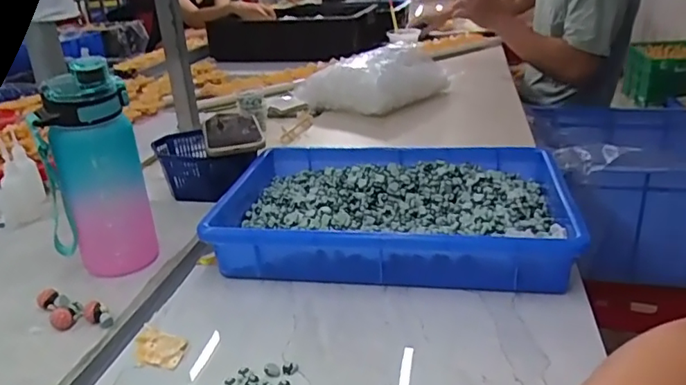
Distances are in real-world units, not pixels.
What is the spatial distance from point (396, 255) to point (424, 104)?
2.379 ft

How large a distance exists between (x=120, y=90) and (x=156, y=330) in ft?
0.789

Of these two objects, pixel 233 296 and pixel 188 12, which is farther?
pixel 188 12

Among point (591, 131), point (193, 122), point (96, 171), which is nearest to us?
point (96, 171)

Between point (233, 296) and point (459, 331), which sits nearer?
point (459, 331)

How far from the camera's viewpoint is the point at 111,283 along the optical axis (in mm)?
568

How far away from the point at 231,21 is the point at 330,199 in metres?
1.229

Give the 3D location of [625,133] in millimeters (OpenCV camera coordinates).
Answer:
(681, -143, 1331)

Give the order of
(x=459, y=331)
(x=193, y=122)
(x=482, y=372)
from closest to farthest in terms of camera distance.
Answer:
(x=482, y=372) → (x=459, y=331) → (x=193, y=122)

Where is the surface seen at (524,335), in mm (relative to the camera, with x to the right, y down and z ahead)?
(156, 123, 474)

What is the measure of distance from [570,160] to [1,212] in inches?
34.76

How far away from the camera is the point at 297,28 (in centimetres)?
163.3

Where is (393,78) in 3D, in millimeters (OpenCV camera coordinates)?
(101, -228, 1104)

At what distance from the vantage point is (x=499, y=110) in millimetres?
1299

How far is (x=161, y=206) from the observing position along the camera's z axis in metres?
0.776

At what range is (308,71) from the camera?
143.2 cm

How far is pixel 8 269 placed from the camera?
0.619m

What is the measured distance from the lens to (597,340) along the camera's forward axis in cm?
45.3

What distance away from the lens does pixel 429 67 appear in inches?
48.60

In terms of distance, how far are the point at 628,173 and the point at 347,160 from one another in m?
0.524

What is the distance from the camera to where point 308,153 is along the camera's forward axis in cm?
74.7

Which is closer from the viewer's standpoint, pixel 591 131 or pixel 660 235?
pixel 660 235

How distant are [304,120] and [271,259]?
1.967 feet
